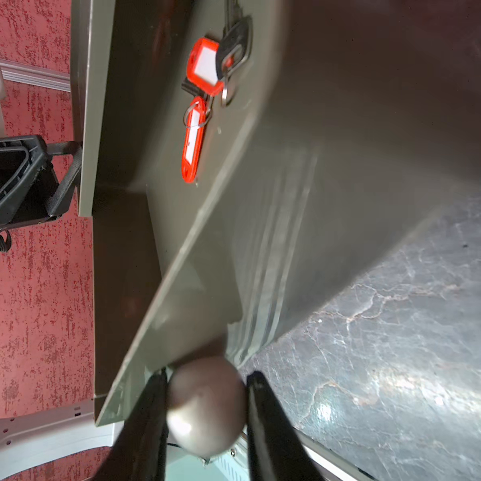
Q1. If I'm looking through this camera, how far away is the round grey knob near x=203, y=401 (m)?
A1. Somewhere near 0.082 m.

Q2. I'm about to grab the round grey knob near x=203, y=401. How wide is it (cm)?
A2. 2.4 cm, roughly.

